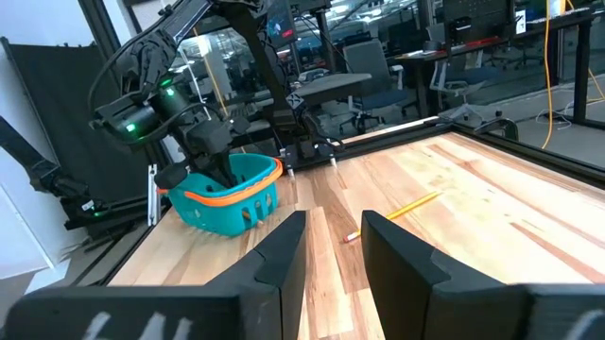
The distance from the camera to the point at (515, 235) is 35.9cm.
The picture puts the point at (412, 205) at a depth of 47.6cm.
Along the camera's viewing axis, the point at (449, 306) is 5.4cm out.
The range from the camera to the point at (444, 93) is 336.9cm.
